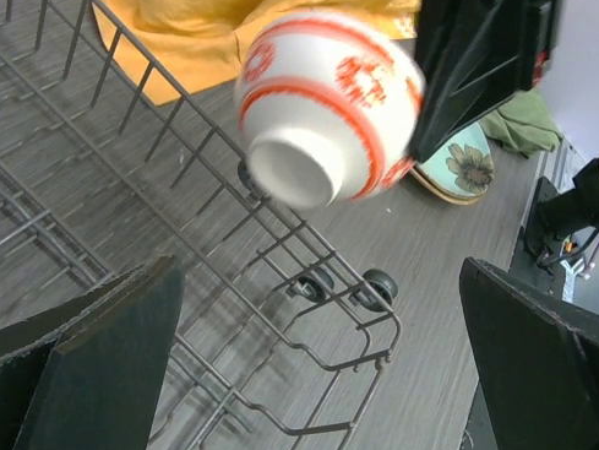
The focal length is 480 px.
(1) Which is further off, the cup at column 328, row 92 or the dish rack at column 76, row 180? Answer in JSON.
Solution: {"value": "dish rack"}
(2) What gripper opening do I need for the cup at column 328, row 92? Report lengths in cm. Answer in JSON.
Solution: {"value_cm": 9.4}
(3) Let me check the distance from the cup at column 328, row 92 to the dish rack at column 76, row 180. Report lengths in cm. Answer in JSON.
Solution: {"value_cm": 22.8}
